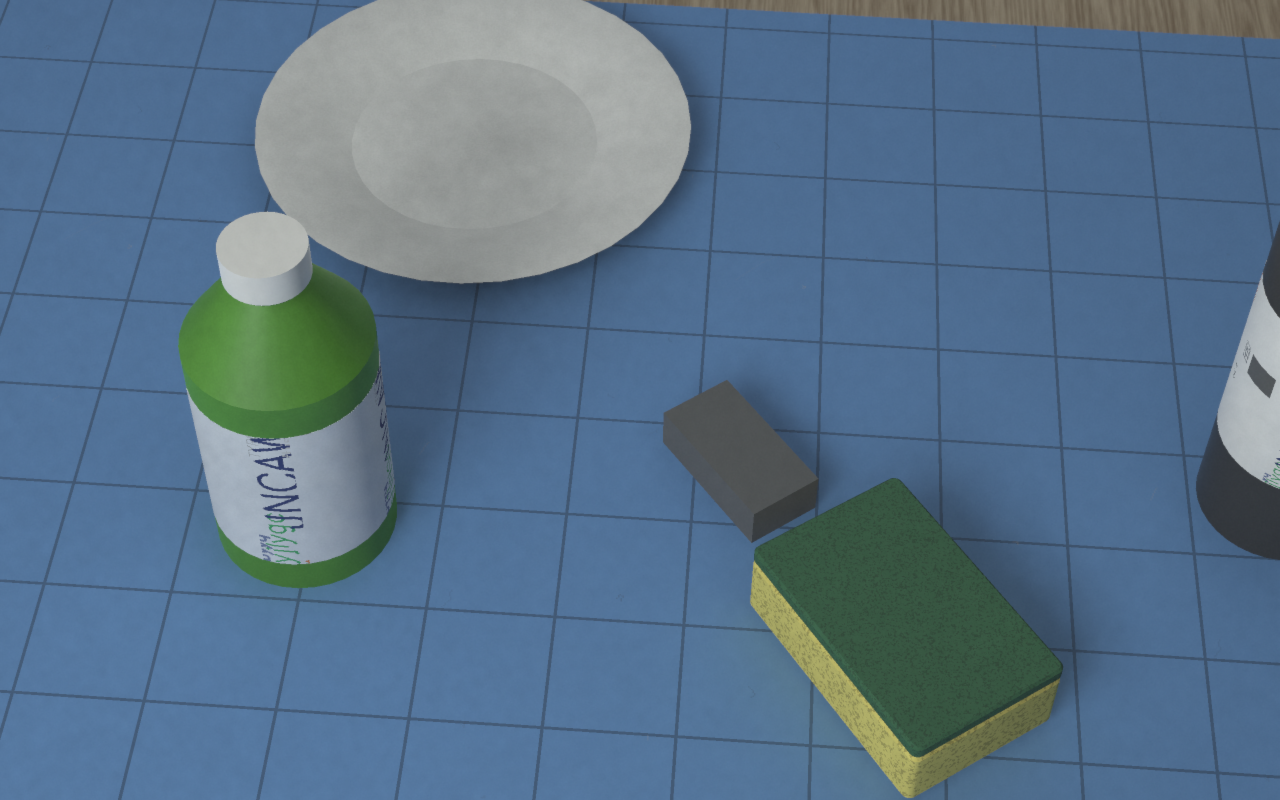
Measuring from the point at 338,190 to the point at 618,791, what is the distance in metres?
0.30

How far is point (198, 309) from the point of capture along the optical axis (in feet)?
2.50

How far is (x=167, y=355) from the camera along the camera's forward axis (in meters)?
0.90

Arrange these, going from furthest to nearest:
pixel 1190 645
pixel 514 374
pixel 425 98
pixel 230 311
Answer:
pixel 425 98
pixel 514 374
pixel 1190 645
pixel 230 311

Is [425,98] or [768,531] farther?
[425,98]

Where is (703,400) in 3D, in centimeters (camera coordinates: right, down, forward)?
(2.4, 0.0, 86.3)

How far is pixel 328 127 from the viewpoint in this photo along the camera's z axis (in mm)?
971

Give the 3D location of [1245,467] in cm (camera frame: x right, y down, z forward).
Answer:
(21.8, 2.4, 81.6)

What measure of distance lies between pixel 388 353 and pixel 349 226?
6.3cm

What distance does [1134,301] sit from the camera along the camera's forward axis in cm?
92.3

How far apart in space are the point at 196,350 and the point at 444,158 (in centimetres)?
23.6

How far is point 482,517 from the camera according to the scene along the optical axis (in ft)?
2.79

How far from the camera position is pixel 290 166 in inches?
37.40

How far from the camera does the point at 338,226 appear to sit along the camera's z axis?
928mm

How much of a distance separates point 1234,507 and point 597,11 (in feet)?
1.20

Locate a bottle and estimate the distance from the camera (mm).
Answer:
(289,409), 750 mm

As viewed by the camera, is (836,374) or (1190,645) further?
(836,374)

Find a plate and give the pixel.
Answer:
(472, 136)

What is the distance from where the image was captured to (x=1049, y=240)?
94.5cm
